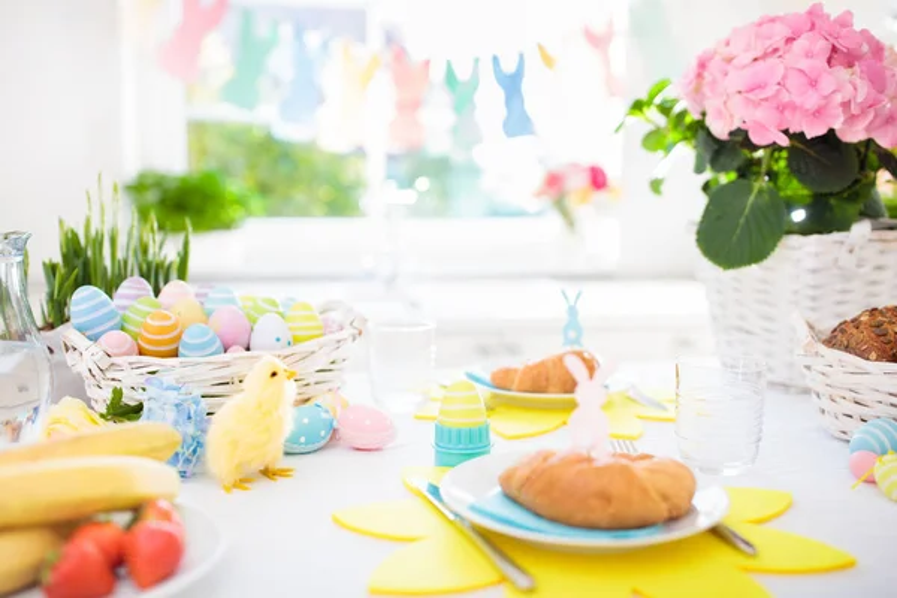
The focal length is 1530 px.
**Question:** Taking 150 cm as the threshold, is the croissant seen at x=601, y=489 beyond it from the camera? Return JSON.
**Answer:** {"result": false}

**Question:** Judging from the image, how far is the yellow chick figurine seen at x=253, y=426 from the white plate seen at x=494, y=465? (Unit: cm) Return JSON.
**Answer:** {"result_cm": 20}

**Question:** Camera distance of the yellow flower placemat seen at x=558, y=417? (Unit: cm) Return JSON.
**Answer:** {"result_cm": 150}

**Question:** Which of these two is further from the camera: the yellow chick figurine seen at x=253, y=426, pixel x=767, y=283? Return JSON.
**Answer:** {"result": "pixel x=767, y=283"}

